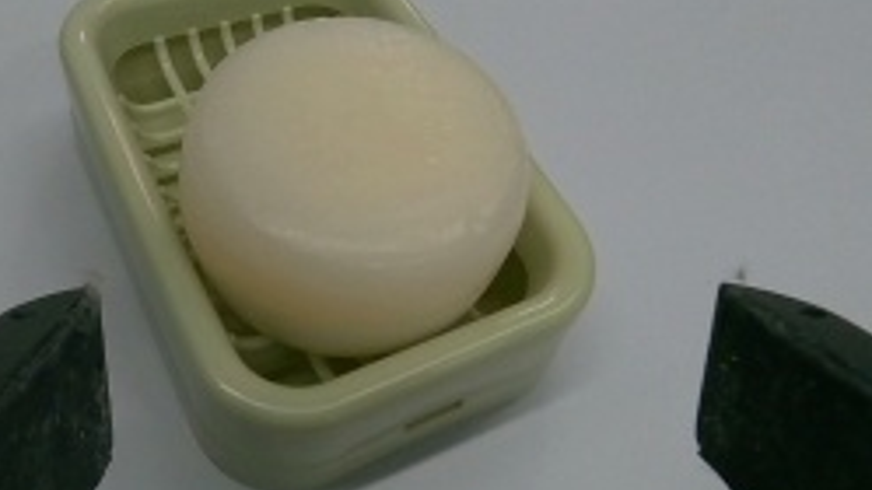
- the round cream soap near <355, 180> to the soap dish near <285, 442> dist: 1.9 in
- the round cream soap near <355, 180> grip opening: 2.5 in
